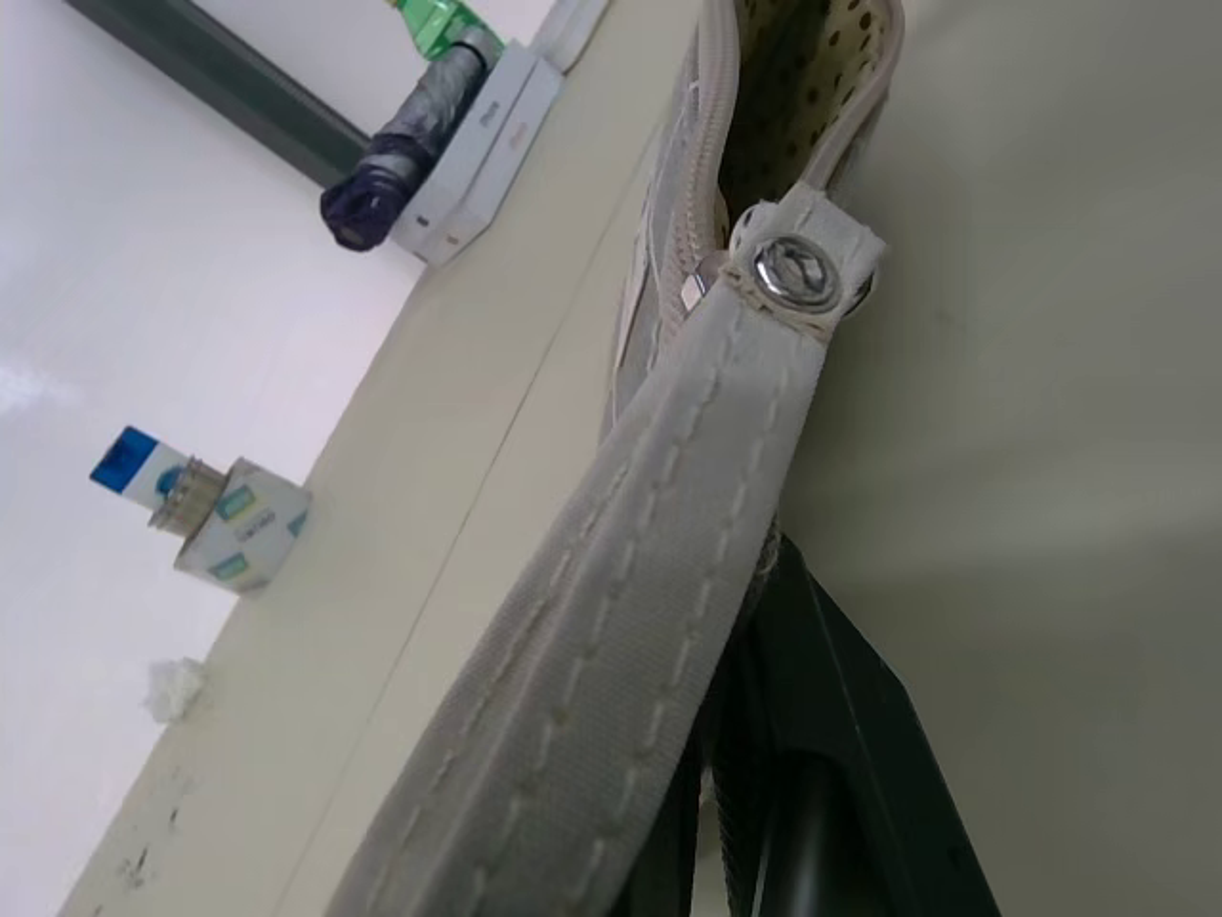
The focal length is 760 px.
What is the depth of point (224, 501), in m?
0.522
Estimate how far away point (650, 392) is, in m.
0.069
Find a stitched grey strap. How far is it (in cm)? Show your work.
Location: (524, 801)
Edge pixels: (512, 590), (699, 699)
Span in pixels = sqrt((699 - 512)**2 + (699 - 590)**2) = 216 px
Real span ~ 1.7 cm
Depth = focal length * real span / span in pixels = 760 * 1.7 / 216 = 6.0 cm
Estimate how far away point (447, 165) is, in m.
0.551
